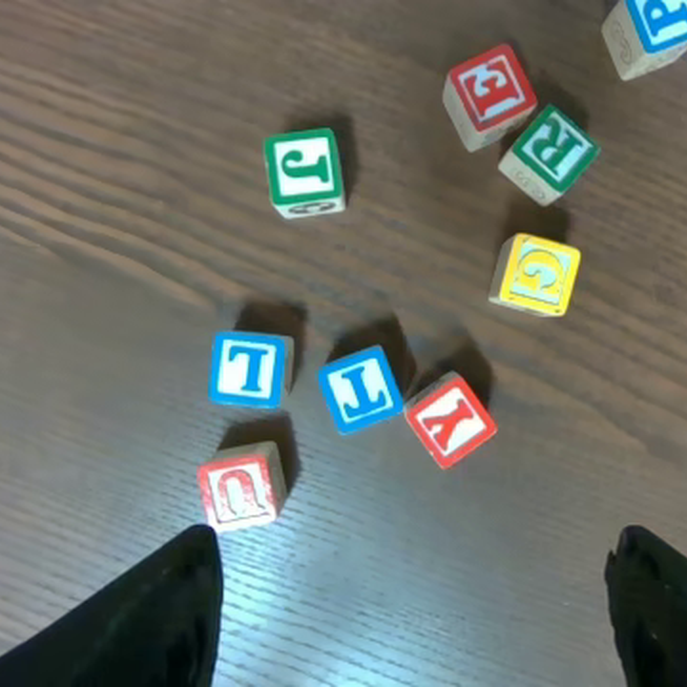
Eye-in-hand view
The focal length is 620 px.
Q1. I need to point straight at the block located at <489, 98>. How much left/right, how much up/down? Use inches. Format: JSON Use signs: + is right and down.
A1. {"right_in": 1.3, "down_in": -2.0}

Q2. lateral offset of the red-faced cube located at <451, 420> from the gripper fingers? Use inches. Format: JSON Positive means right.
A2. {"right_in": 0.7}

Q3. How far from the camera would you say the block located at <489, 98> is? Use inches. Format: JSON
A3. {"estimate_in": 10.4}

